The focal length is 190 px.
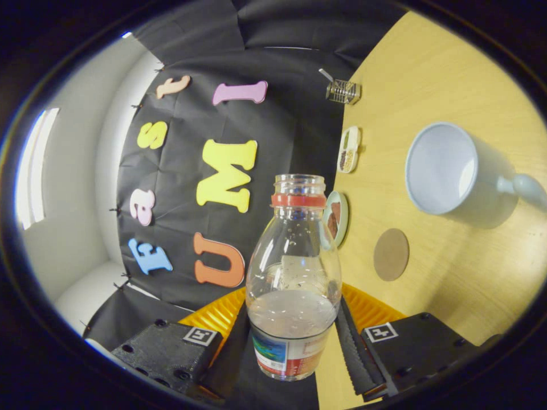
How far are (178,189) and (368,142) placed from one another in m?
0.856

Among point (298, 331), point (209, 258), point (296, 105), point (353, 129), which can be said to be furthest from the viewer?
point (209, 258)

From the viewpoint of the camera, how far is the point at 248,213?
0.802 metres

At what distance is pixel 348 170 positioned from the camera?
0.526 m

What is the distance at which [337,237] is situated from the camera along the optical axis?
20.12 inches

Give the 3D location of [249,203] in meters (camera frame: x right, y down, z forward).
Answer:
(-0.102, -0.007, 0.796)

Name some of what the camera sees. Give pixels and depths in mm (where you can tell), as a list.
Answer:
- uncapped bottle (293, 274): 92 mm
- white cup (447, 170)

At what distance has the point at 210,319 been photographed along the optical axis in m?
0.084

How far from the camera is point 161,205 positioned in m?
0.881

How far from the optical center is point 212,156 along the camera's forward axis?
81.2 centimetres

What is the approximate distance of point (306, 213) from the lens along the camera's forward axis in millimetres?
101

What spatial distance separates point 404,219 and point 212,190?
0.770 m

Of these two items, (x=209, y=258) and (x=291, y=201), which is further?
(x=209, y=258)

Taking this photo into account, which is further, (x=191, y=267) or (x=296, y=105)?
(x=191, y=267)

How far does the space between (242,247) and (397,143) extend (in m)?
0.753

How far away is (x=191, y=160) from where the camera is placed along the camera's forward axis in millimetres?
831

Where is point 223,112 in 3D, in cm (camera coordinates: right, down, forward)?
(-25.0, -51.4, 78.0)

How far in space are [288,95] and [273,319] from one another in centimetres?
91.7
